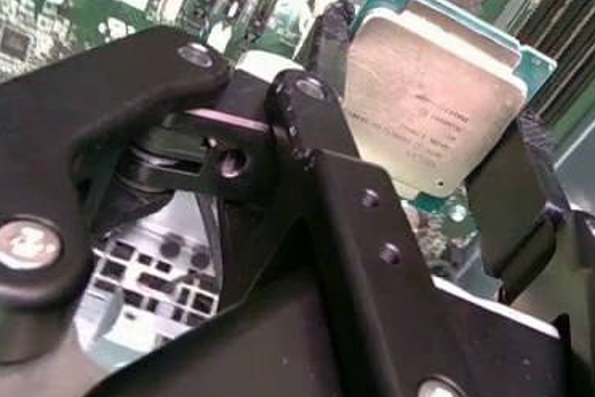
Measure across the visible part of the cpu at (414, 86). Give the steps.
Physical size: about 4.2 cm
Opposite edges: (347, 48), (501, 135)
Size in pixels = sqrt((501 - 347)^2 + (135 - 48)^2) = 177 px
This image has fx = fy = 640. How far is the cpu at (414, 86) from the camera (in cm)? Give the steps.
Distance from the camera = focal length * physical size / size in pixels = 640 * 4.2 / 177 = 15.2 cm
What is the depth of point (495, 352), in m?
0.08
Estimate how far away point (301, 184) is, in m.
0.09
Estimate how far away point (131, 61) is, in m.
0.10
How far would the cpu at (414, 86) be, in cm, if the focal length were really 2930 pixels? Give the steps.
Distance from the camera = focal length * physical size / size in pixels = 2930 * 4.2 / 177 = 69.5 cm
